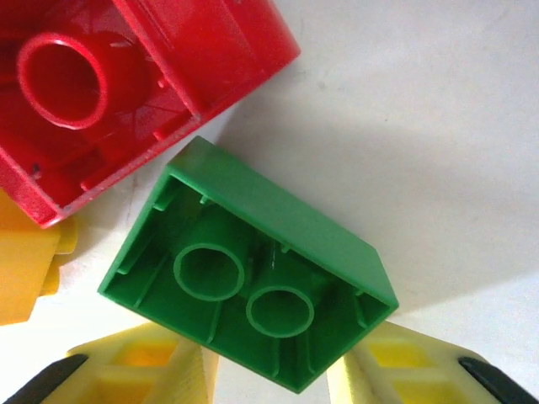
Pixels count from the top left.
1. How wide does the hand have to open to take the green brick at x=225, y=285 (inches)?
1.8 in
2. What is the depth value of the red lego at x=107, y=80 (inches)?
1.9 in
